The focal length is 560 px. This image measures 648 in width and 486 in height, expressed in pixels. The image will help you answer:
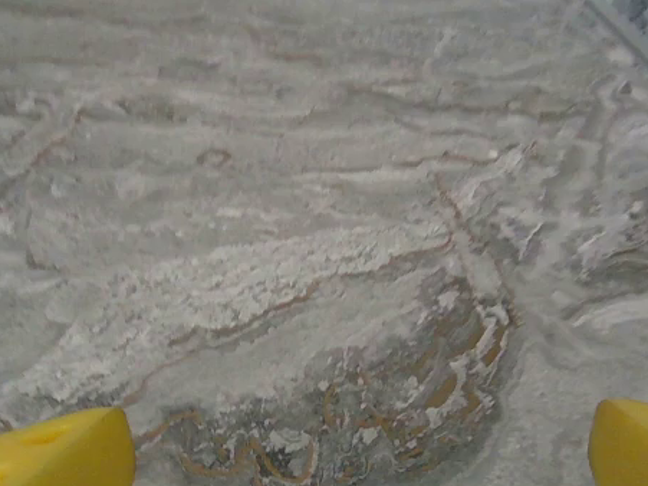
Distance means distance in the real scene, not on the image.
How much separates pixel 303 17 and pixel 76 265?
20.7 cm

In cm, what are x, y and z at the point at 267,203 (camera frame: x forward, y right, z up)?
(22.8, -2.2, 1.6)

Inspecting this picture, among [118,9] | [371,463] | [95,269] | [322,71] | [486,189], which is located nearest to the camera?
[371,463]

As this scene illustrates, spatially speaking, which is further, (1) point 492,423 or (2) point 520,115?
(2) point 520,115

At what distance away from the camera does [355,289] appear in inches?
7.81

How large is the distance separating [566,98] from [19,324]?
26.0 centimetres

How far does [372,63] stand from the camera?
29.9cm

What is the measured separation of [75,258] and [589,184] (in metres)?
0.208

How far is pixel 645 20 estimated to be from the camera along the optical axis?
1.349 ft

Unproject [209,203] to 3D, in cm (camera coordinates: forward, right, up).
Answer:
(22.9, -4.6, 1.6)

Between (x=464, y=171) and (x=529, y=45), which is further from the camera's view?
(x=529, y=45)

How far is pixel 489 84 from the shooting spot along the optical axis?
0.285 metres

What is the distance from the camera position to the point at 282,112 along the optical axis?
0.270m

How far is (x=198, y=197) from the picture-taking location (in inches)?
9.09

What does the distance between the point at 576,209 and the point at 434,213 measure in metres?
0.059

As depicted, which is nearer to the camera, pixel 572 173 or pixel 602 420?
pixel 602 420

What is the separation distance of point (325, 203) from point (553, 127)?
120 mm

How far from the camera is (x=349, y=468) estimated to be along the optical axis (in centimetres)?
15.8

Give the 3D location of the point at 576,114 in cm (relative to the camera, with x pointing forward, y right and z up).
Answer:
(26.7, 12.5, 6.3)

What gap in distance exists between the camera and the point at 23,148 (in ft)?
0.833

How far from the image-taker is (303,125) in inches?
10.33

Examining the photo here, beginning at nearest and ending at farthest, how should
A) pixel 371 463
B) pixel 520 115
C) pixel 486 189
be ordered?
pixel 371 463 → pixel 486 189 → pixel 520 115

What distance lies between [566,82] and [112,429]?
0.910 feet
